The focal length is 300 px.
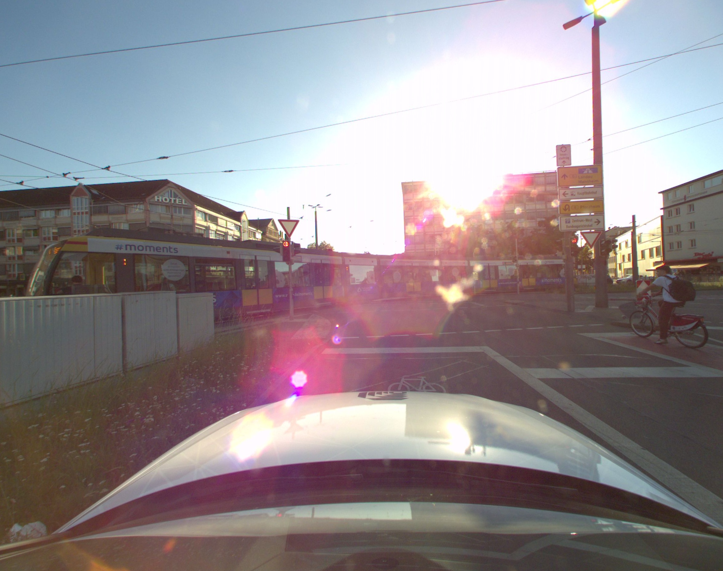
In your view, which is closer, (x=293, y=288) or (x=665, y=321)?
(x=665, y=321)

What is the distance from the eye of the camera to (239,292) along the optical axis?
490 inches

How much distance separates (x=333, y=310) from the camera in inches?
612

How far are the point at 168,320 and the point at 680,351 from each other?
9.53 metres

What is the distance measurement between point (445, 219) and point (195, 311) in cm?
5275

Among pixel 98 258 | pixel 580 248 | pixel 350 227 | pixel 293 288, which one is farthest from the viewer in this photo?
pixel 580 248

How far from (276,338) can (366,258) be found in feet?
45.1

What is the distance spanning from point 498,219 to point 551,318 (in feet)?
154

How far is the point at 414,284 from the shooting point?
73.3 ft

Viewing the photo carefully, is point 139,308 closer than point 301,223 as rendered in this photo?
Yes

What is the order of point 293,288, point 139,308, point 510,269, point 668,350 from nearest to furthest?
point 139,308 < point 668,350 < point 293,288 < point 510,269

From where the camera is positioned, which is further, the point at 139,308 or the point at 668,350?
the point at 668,350

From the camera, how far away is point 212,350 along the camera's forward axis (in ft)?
17.0

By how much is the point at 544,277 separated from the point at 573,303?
44.2 ft

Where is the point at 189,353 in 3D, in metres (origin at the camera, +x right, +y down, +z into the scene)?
(-2.72, 1.06, 4.97)

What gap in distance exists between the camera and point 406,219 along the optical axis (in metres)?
54.6

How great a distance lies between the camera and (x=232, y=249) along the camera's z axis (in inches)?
484

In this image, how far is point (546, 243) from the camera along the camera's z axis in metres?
50.5

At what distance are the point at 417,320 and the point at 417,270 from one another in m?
12.1

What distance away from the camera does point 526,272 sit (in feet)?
87.4

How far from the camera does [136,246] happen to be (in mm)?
9622

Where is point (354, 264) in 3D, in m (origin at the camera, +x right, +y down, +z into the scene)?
(-0.34, -1.33, 19.03)

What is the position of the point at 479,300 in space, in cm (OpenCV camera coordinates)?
(762, 95, 1866)
